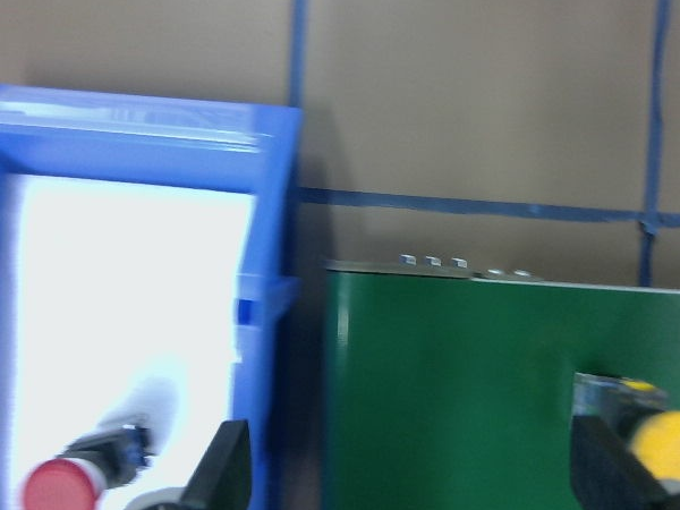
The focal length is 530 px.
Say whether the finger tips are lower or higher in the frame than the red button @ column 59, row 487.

higher

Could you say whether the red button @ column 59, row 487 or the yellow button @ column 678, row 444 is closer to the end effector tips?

the yellow button

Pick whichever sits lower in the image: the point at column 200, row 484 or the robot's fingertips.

the point at column 200, row 484

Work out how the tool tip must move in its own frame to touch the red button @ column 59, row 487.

left 0.161 m; down 0.071 m; forward 0.083 m

